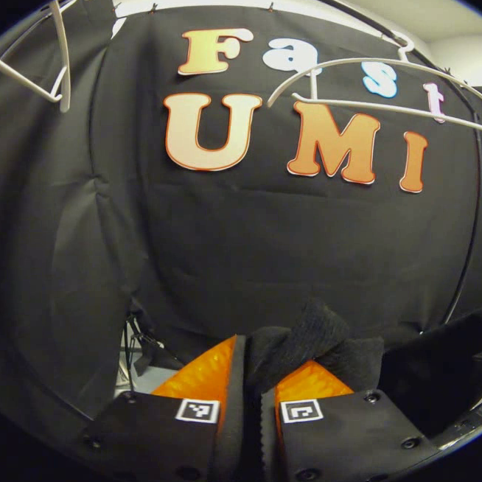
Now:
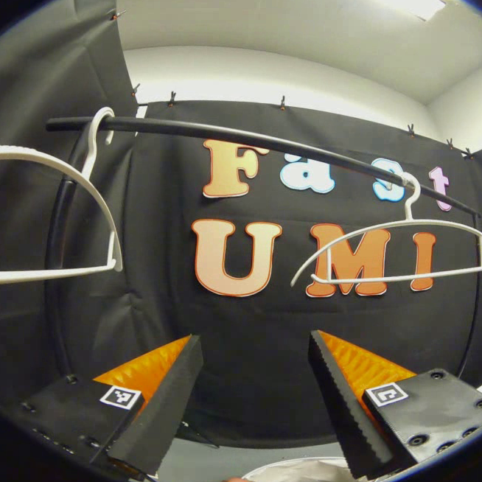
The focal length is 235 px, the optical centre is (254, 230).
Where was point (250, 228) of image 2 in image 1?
[227, 99]
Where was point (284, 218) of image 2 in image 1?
[265, 93]
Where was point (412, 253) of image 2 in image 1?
[402, 150]
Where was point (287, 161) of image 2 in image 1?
[271, 47]
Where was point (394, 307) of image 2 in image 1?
[384, 203]
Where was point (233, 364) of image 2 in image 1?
[207, 255]
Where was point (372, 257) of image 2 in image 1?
[360, 142]
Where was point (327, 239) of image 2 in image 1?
[311, 115]
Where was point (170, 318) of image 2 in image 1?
[139, 205]
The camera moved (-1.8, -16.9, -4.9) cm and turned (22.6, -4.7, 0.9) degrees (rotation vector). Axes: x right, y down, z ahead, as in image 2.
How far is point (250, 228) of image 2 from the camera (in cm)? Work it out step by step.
Match in image 1: (227, 99)
Lens distortion: too large to triangulate
Depth by eye ≈ 84.7 cm
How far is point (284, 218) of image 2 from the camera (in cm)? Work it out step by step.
Match in image 1: (265, 93)
Lens distortion: too large to triangulate
Depth by eye ≈ 87.2 cm
